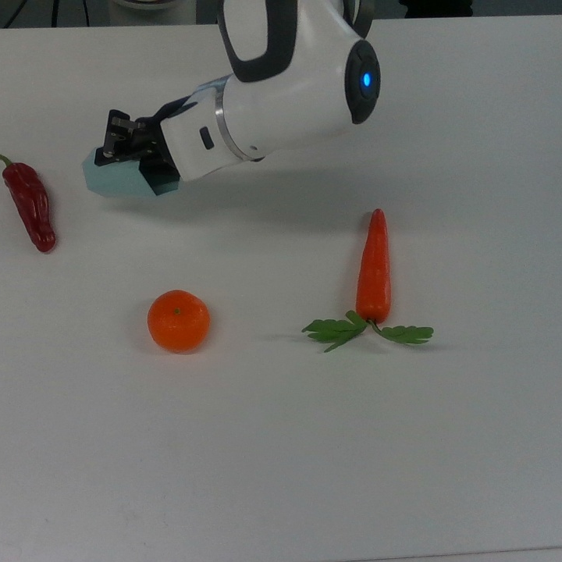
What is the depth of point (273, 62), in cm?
61.8
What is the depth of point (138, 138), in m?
0.764
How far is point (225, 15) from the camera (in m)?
0.630
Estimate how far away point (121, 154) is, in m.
0.808
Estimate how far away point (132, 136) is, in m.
0.765
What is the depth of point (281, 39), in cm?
60.8
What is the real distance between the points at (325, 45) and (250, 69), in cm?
7.0
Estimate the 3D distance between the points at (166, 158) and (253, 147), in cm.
11.1
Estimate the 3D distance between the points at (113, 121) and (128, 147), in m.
0.050
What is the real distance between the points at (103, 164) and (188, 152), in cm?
21.5
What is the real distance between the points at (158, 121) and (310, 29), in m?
0.198
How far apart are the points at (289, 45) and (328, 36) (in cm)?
3.4
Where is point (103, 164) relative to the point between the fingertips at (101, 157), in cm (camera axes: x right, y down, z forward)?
0.4, 1.0, -0.6
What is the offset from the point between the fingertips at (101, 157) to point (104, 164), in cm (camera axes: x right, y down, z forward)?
0.5, 1.0, -0.6
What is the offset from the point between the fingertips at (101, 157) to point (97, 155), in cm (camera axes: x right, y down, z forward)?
-0.1, 0.2, -1.9
